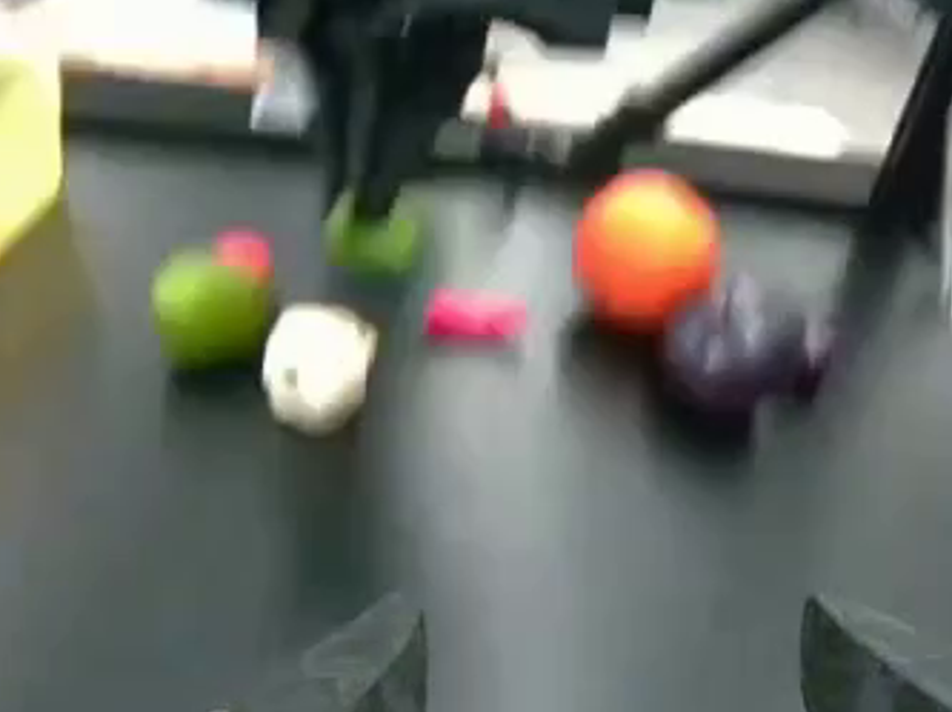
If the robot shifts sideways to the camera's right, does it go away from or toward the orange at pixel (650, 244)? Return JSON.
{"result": "toward"}
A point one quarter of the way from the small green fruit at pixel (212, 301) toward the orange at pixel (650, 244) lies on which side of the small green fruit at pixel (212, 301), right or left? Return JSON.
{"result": "right"}
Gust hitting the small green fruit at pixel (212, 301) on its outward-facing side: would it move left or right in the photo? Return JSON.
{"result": "right"}
